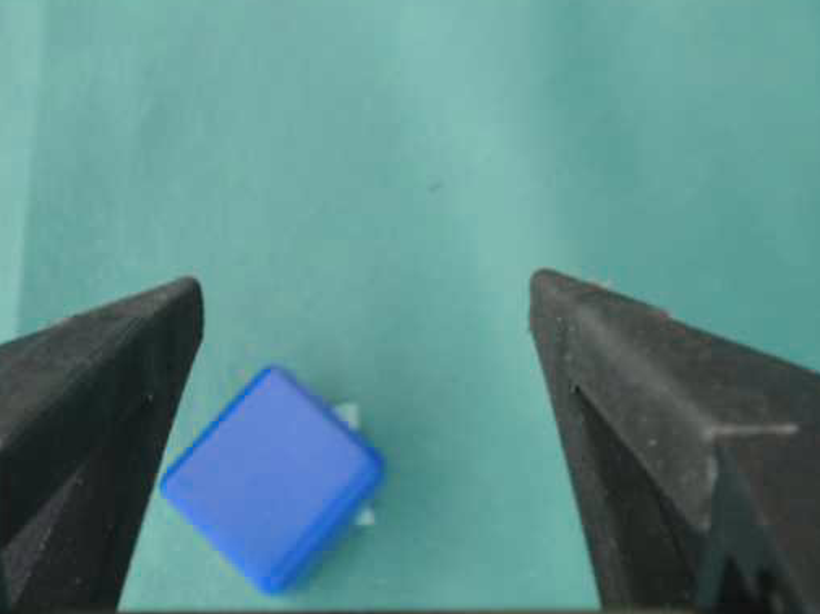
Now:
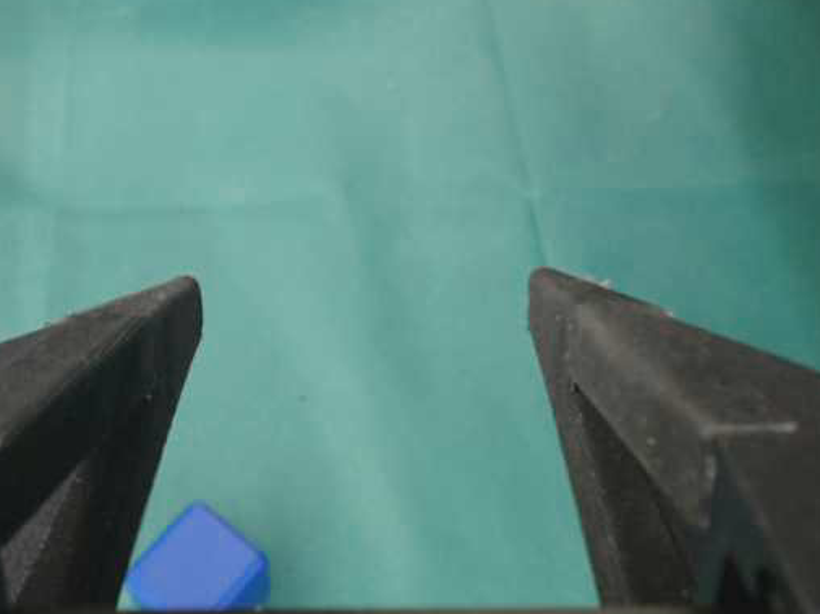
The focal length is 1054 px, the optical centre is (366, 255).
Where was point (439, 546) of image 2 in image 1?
hidden
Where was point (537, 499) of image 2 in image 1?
hidden
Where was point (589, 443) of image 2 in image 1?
on the gripper
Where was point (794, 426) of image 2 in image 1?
on the gripper
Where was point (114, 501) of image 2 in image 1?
on the gripper
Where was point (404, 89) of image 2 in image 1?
out of view
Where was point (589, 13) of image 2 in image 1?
out of view
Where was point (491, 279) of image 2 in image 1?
[733, 32]
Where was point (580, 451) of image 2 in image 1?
on the gripper
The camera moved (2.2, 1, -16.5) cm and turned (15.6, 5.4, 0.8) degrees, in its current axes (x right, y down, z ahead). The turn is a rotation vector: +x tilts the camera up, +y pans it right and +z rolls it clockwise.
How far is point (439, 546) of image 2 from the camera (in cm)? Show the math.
Match in image 1: hidden, so can't triangulate
Estimated depth ~ 44.0 cm
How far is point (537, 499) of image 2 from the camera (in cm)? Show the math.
Match in image 1: hidden, so can't triangulate
Estimated depth ~ 45.3 cm
